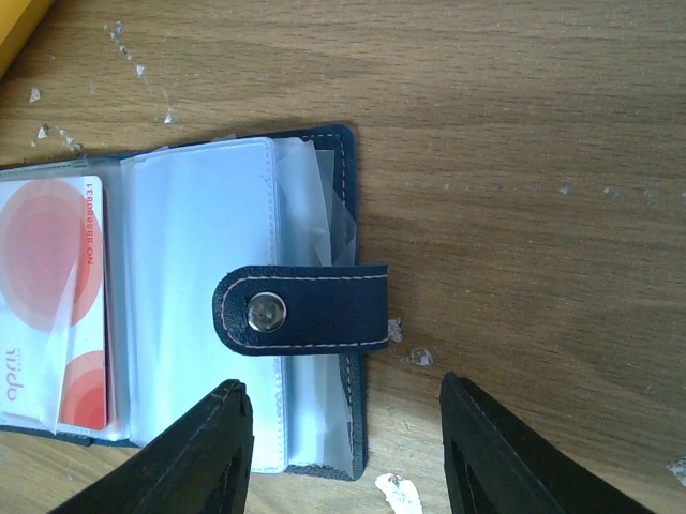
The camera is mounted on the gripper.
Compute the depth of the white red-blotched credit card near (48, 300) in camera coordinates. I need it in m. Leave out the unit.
0.144
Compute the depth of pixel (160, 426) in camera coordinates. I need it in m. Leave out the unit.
0.132
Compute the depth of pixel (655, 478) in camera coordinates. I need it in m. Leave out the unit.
0.101
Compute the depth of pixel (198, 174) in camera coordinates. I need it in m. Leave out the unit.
0.121
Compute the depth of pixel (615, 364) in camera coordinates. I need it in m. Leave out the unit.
0.103
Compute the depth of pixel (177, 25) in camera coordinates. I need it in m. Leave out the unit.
0.139
